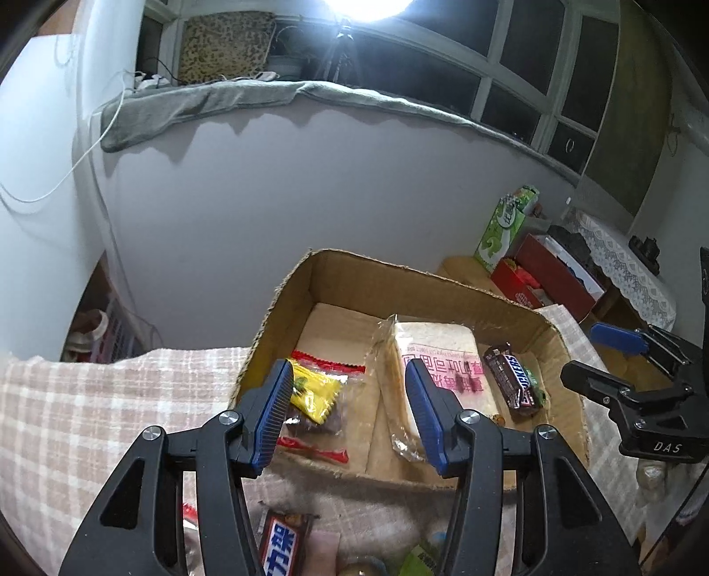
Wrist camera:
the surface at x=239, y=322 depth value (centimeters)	75.8
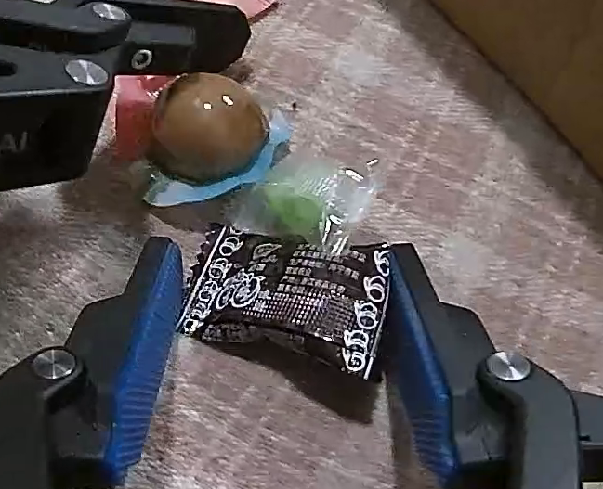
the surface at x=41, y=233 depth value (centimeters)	13.0
